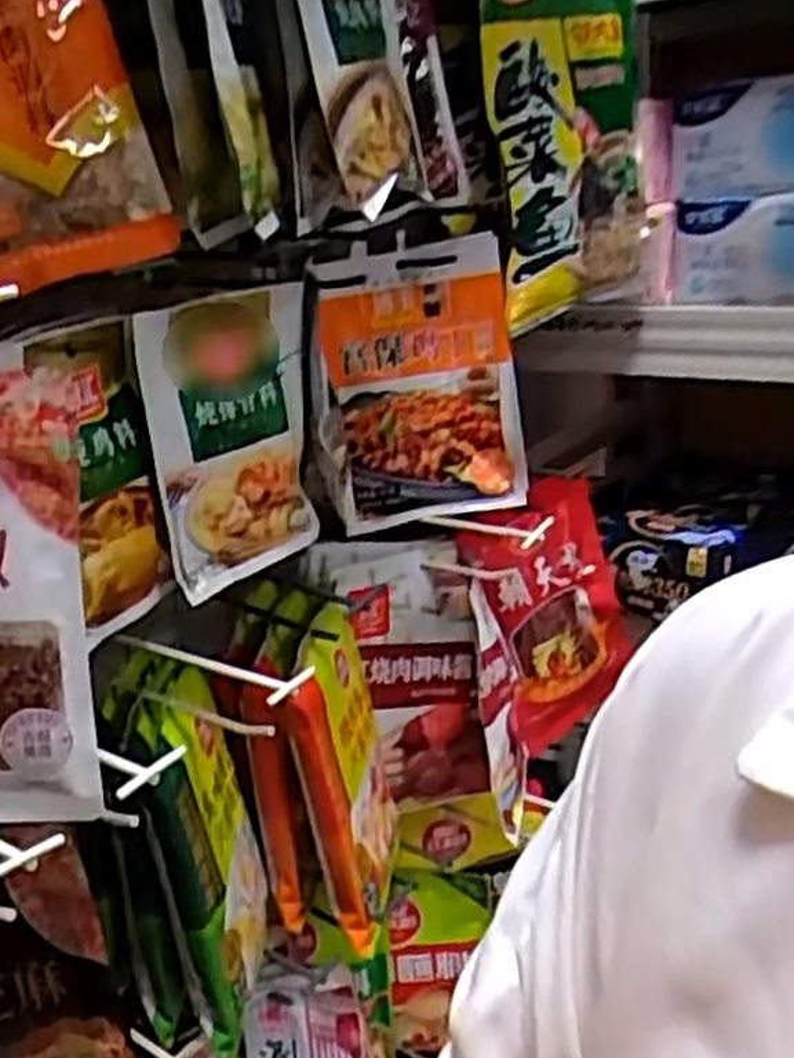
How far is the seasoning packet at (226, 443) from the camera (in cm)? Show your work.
Endpoints: (215, 294), (264, 570)
True size ≈ 17.1 cm
Size in pixels = √((264 - 215)² + (570 - 294)²) = 280 px
Focal length ≈ 1070 px
Depth = focal length × true size / size in pixels = 1070 × 17.1 / 280 = 65.3 cm
